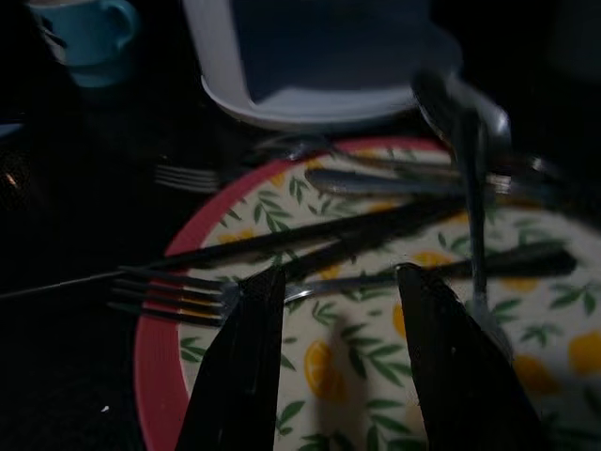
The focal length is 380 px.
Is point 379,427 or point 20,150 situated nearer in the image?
point 379,427

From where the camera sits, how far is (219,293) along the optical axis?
17.4 cm

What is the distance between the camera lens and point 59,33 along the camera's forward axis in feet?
1.168

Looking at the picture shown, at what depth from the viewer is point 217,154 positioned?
0.943ft

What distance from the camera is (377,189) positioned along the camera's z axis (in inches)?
8.39

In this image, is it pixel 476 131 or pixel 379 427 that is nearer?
pixel 379 427

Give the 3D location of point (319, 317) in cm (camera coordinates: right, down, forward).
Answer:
(0.6, 4.0, 16.7)

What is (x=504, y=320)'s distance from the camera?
0.518 feet

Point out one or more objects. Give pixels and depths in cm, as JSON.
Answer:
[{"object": "fork", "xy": [187, 295], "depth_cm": 17.2}]

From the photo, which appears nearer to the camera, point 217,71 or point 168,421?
point 168,421

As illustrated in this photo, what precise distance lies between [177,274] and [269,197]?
6.7 cm

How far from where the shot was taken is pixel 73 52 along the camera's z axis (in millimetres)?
366

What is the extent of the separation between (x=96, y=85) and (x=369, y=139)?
1.004 ft

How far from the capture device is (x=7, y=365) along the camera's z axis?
0.575 ft

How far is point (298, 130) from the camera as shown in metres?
0.290

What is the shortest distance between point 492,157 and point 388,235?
2.91 inches

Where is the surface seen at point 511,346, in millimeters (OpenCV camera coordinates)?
(81, 48, 150)
